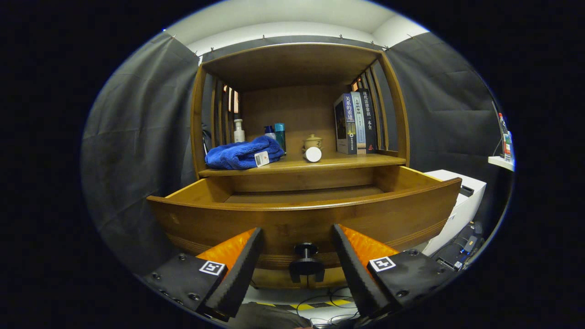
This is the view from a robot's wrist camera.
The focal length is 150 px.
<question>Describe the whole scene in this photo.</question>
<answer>A fisheye view shows a brown wooden cabinet with its drawer pulled open and several items on the shelf above it, including folded blue fabric, bottles and books. Two gripper fingers with orange parts and black-and-white markers reach in from the bottom. Dark curtains hang on both sides.</answer>
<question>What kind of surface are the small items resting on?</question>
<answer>A wooden shelf</answer>
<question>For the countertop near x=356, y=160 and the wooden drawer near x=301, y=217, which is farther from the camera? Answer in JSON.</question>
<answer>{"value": "countertop"}</answer>
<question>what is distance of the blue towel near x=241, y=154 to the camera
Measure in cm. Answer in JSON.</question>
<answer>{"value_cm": 32.2}</answer>
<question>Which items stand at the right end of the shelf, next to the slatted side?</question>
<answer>A row of upright books stands next to the slatted side.</answer>
